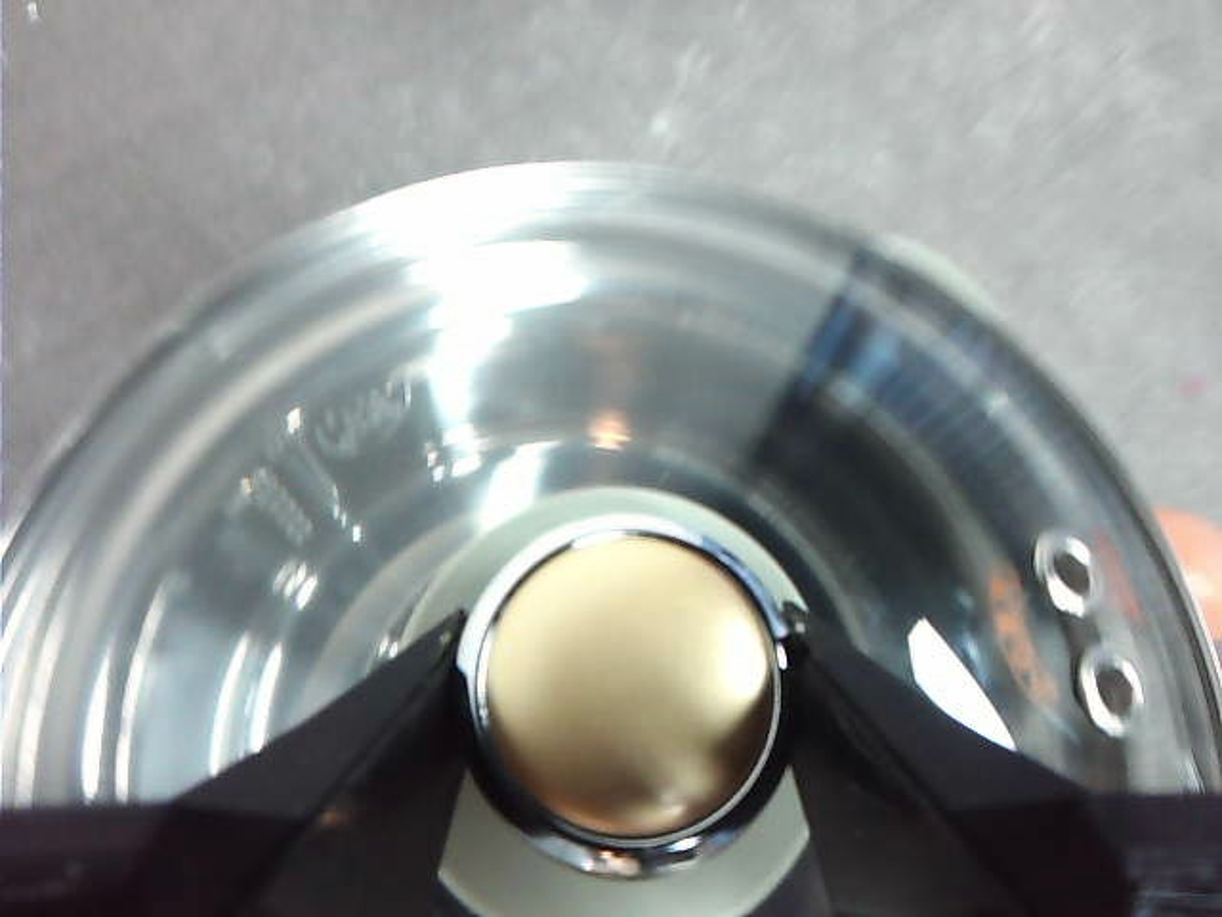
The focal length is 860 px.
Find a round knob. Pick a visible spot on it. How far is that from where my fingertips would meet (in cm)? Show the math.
Where the fingertips would meet: pixel (624, 634), depth ≈ 13.3 cm
Round knob: pixel (631, 658), depth ≈ 10.4 cm
Ahead = object depth - fingertip depth = 10.4 - 13.3 = -2.9 cm
Right of the fingertips ≈ 0.1 cm
Down from the fingertips ≈ -0.3 cm
Distance = √(ahead² + right² + down²) = √((-2.9)² + 0.1² + (-0.3)²) = 2.9 cm
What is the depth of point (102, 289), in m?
0.356
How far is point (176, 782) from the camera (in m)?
0.198
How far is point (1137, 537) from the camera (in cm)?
18.2
